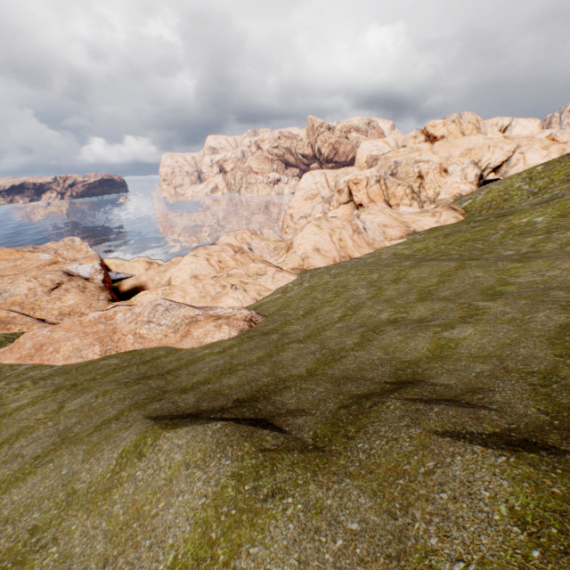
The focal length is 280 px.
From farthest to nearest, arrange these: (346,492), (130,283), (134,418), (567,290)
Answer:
1. (130,283)
2. (567,290)
3. (134,418)
4. (346,492)

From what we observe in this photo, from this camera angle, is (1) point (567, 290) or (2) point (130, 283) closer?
(1) point (567, 290)

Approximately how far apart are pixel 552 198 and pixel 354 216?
2893cm

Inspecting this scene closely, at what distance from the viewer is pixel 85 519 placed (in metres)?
5.38

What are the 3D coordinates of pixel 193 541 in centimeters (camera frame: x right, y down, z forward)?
(-132, 370, 411)

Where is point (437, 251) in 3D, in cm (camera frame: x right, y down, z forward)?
(1548, -339, 2889)

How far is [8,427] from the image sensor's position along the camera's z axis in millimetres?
10531

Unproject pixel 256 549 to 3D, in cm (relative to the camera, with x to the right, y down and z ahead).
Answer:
(-36, 344, 370)

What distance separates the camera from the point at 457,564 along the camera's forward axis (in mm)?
3014

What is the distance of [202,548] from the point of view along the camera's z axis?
13.1 ft

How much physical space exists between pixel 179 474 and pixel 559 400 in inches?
291

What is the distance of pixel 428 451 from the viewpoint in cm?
438

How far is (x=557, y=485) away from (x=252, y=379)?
819cm

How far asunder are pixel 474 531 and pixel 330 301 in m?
17.1

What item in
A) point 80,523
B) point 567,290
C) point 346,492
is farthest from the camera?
point 567,290

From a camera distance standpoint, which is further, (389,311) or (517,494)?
(389,311)

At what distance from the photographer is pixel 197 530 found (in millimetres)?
4195

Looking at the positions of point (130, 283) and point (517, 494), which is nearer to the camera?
point (517, 494)

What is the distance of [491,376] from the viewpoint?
24.1ft

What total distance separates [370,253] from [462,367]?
2961 centimetres

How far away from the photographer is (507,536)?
308 cm

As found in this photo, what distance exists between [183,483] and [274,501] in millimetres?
1717

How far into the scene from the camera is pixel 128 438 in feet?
22.1
